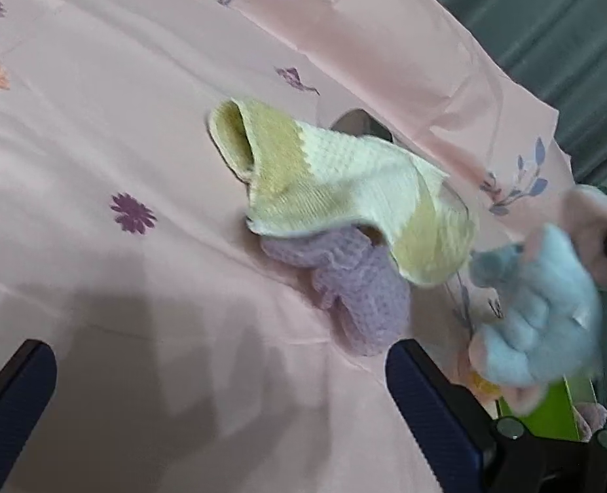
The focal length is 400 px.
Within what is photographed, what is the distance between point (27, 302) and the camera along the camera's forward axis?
12.8 centimetres

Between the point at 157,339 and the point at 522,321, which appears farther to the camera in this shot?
the point at 522,321

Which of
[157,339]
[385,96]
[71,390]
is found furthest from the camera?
[385,96]

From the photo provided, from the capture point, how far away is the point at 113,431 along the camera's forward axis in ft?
0.419

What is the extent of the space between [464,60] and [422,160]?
39.2 cm

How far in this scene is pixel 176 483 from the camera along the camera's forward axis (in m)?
0.133

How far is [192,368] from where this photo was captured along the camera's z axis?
0.166 m

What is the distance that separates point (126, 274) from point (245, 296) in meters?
0.066

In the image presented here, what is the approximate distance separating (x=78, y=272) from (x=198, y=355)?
0.212ft

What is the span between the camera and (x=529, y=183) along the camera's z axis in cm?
67.0

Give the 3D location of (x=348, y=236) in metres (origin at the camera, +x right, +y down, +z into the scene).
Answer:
(0.022, -0.005, 0.197)

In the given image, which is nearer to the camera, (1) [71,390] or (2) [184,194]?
(1) [71,390]

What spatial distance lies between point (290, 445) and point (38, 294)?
13.4cm

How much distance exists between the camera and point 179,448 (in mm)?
142

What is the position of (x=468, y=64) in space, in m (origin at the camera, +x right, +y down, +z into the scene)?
(0.286, -0.291, 0.578)

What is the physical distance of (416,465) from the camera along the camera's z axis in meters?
0.228

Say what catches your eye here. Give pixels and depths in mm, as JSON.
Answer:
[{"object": "purple knit cloth", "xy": [363, 286], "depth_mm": 198}, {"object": "pink sheet", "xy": [29, 207], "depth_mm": 146}]

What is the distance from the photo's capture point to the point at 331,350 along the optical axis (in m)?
0.230
